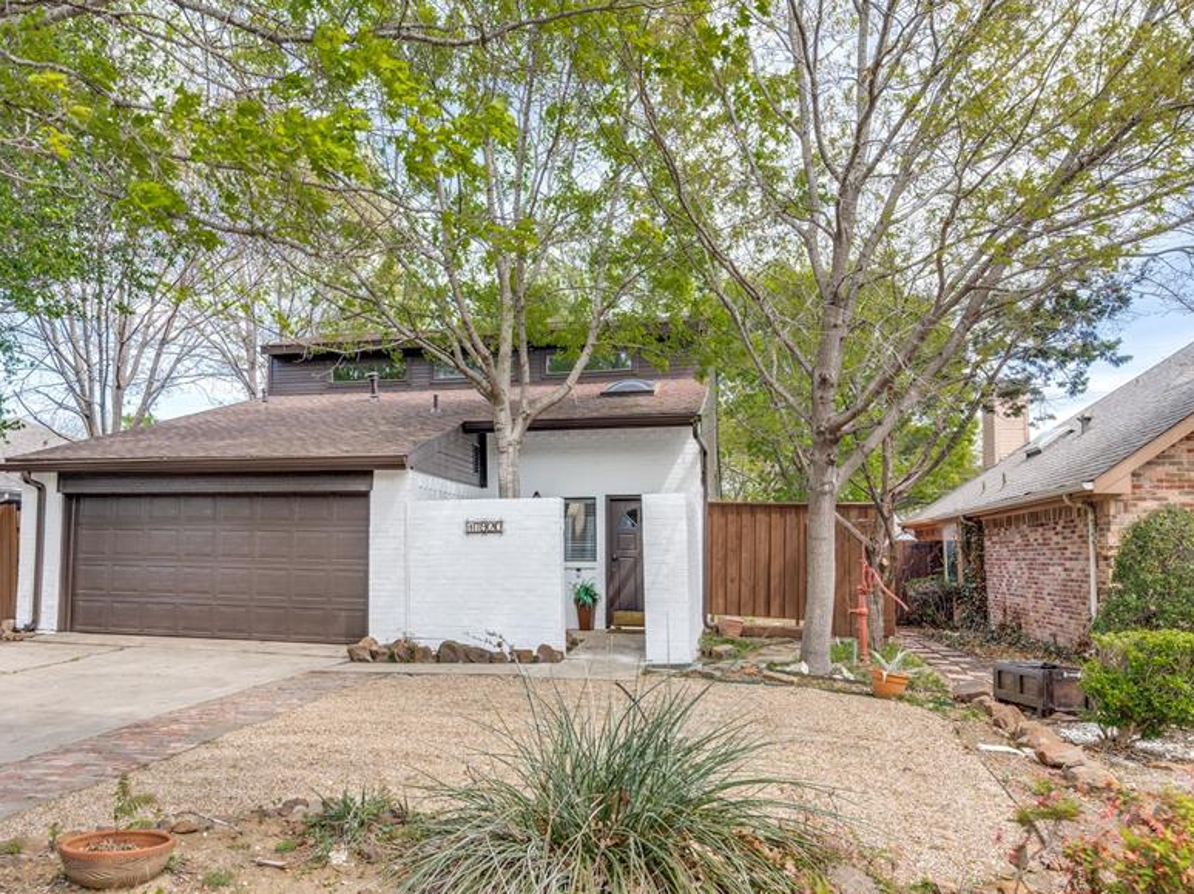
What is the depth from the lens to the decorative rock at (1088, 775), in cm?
550.6
